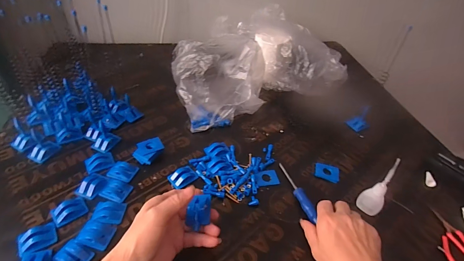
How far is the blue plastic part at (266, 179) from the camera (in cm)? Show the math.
Edge pixels: (256, 179), (277, 176)
Real span: about 3.9 cm
Apparent span = sqrt((277 - 256)^2 + (179 - 176)^2) = 21 px
Focal length: about 270 px
Depth = focal length * real span / apparent span = 270 * 3.9 / 21 = 50.1 cm
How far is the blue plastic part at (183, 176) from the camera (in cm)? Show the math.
Edge pixels: (171, 186), (193, 169)
Real span: about 4.7 cm
Apparent span = sqrt((193 - 171)^2 + (186 - 169)^2) = 28 px
Depth = focal length * real span / apparent span = 270 * 4.7 / 28 = 45.3 cm
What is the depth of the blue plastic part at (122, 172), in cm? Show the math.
Edge pixels: (111, 167), (135, 175)
Real span: about 4.4 cm
Apparent span = sqrt((135 - 111)^2 + (175 - 167)^2) = 25 px
Depth = focal length * real span / apparent span = 270 * 4.4 / 25 = 47.5 cm
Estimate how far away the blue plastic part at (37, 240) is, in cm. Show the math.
Edge pixels: (17, 245), (56, 231)
Real span: about 5.7 cm
Apparent span = sqrt((56 - 17)^2 + (245 - 231)^2) = 41 px
Depth = focal length * real span / apparent span = 270 * 5.7 / 41 = 37.5 cm
